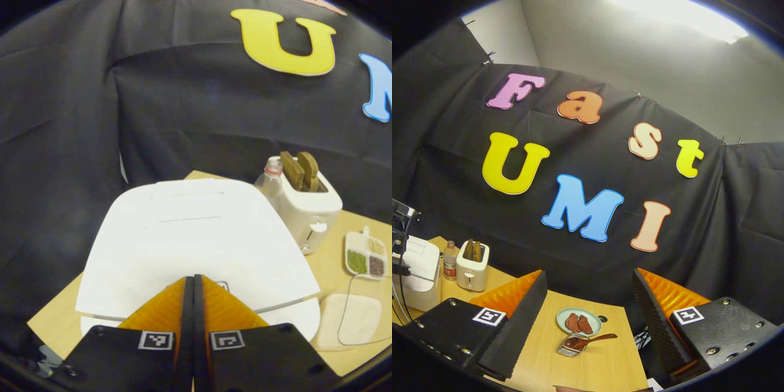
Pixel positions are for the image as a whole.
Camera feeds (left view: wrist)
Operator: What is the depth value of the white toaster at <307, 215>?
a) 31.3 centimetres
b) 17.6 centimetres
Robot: a
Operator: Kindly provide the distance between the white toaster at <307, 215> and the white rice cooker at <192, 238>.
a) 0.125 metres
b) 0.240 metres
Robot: b
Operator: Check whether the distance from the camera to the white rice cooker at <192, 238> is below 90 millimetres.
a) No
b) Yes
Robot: a
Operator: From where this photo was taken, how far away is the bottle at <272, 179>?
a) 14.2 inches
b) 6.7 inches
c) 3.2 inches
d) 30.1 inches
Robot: a
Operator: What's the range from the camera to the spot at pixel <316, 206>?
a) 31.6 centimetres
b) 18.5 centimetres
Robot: a
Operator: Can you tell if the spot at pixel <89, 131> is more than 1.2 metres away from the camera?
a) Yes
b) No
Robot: b
